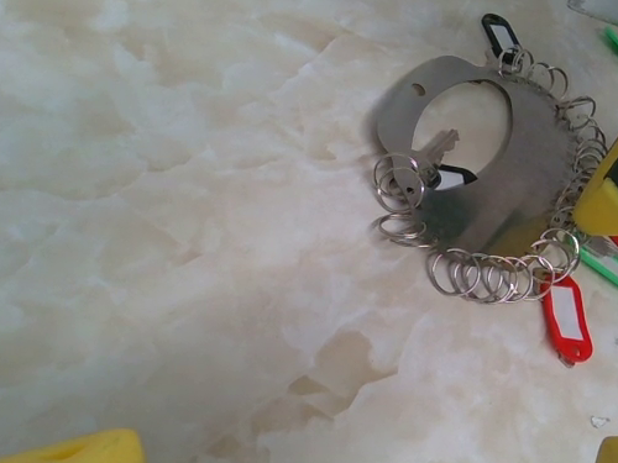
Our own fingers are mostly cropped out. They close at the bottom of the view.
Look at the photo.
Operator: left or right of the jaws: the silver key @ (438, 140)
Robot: right
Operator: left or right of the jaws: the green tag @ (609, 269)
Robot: right
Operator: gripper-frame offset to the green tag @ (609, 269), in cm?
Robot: right by 13.7 cm; down by 4.3 cm; forward by 18.2 cm
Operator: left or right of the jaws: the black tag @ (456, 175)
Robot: right
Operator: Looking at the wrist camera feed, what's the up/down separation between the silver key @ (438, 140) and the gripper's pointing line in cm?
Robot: up by 2.3 cm
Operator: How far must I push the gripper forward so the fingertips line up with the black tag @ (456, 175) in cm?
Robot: 19.7 cm
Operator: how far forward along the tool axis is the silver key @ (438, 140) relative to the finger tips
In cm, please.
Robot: 21.4 cm
